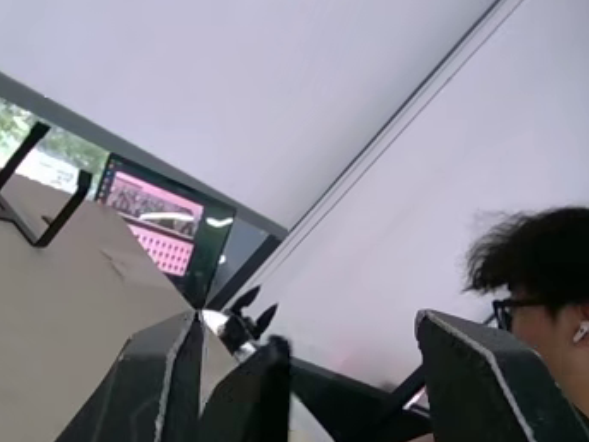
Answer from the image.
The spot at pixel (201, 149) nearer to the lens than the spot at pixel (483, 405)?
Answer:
no
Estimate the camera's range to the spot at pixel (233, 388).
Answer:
about 12.1cm
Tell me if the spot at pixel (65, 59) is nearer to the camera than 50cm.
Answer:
no
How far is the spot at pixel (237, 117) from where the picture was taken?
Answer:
about 107.0cm
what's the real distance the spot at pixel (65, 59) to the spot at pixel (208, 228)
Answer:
about 33.6cm
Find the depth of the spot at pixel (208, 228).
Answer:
about 102.9cm
